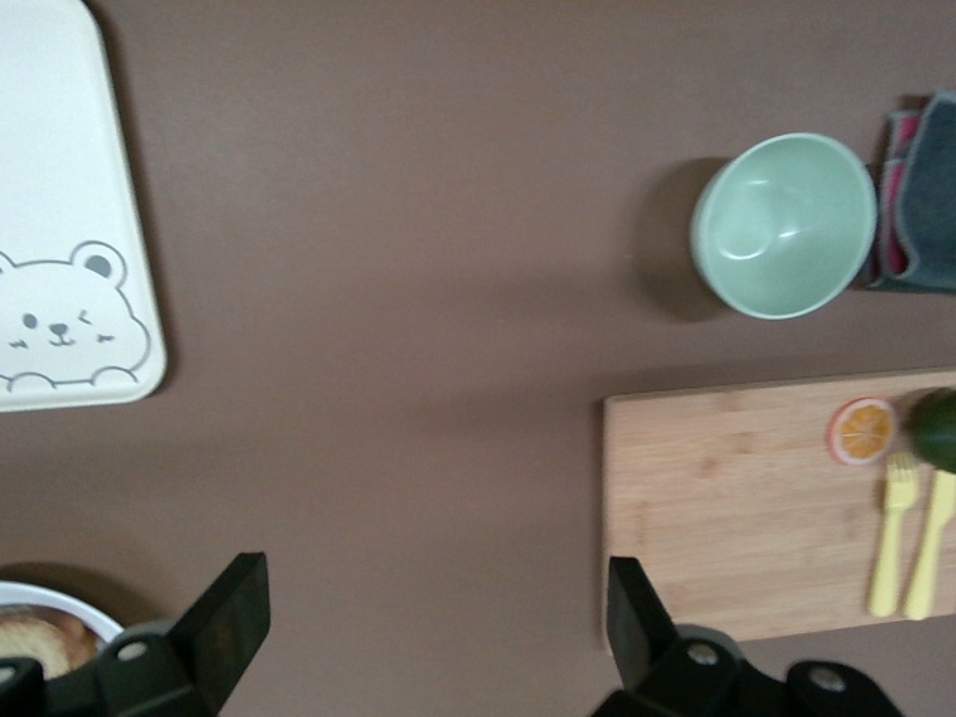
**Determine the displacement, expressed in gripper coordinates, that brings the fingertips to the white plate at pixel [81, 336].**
In the gripper frame, the offset from the fingertips to the white plate at pixel [81, 336] is 0.268m to the left, 0.049m up and 0.248m forward.

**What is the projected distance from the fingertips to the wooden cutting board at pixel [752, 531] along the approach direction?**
Estimated 0.306m.

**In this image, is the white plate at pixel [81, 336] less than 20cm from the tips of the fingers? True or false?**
False.

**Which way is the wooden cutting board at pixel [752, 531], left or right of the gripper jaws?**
That's right.

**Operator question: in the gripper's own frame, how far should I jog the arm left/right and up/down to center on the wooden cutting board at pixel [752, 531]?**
The gripper should go 0.241m to the right and 0.120m down.

